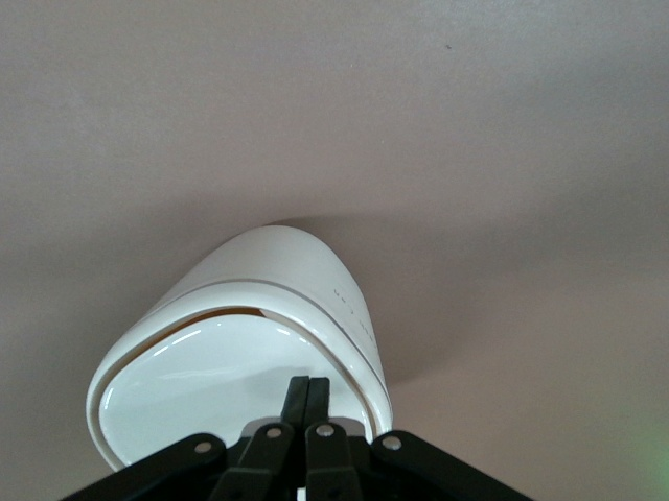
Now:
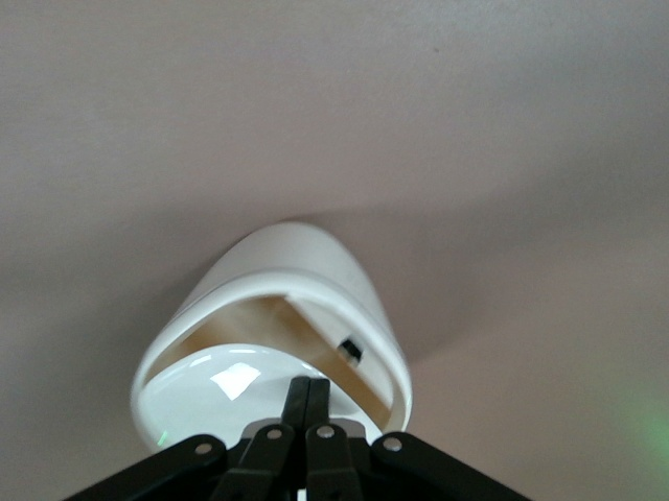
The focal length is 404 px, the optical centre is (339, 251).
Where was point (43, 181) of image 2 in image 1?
[26, 167]
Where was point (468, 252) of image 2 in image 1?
[473, 266]
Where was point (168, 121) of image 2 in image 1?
[158, 111]
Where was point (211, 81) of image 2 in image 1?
[205, 71]
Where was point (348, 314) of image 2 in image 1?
[326, 334]
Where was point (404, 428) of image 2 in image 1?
hidden
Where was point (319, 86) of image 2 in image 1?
[320, 80]
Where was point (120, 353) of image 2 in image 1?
[101, 351]
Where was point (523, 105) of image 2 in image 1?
[541, 111]
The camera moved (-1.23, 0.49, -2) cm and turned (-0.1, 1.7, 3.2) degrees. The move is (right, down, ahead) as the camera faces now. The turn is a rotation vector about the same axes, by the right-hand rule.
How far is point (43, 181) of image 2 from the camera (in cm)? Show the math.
Match in image 1: (26, 167)
Lens distortion: small
With the camera's turn undone = (26, 167) rotated by (0.1, -1.7, -3.2) degrees = (2, 183)
Shift in x = 2 − 43 = -41 px
Pixels from centre = 2 − 339 = -337 px
Depth = (focal length × move right − pixels from centre × move ahead) ÷ shift = (404 × (-1.23) − (-337) × (-2)) ÷ (-41) = (-496.92 − 674) ÷ (-41) = -1170.92 ÷ (-41) = 28.6 cm
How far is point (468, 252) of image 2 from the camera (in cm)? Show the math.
Match in image 1: (473, 266)
Lens distortion: small
With the camera's turn undone = (473, 266) rotated by (0.1, -1.7, -3.2) degrees = (460, 258)
Shift in x = 460 − 468 = -8 px, too small to triangulate
Estimated depth ≈ 32.0 cm
